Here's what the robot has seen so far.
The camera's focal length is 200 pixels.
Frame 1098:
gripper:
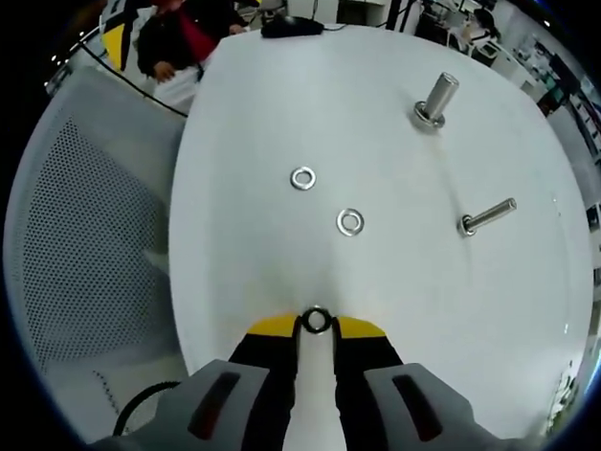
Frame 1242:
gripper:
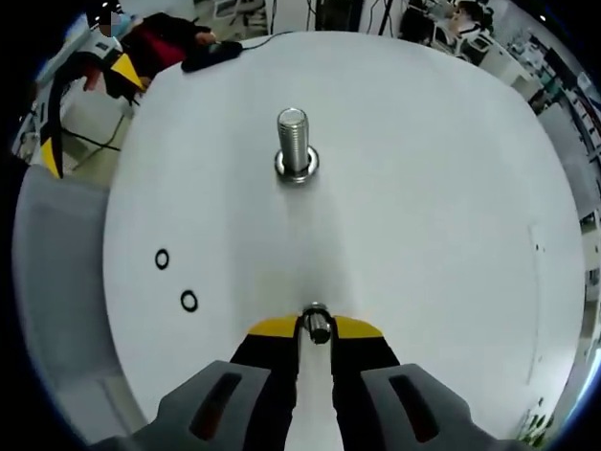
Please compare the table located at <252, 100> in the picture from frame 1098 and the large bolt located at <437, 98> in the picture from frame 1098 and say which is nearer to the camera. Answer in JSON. {"answer": "large bolt"}
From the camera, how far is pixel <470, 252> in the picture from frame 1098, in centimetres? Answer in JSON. {"answer_cm": 12.6}
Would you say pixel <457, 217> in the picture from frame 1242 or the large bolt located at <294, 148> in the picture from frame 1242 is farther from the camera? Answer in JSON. {"answer": "pixel <457, 217> in the picture from frame 1242"}
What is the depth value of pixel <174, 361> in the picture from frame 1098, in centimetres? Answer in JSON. {"answer_cm": 11.6}
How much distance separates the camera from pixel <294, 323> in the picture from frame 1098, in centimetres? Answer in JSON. {"answer_cm": 9.4}
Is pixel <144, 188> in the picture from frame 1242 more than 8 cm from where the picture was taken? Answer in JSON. {"answer": true}
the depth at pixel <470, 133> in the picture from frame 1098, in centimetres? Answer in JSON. {"answer_cm": 16.4}
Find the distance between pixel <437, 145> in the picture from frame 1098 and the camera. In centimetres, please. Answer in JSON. {"answer_cm": 15.7}
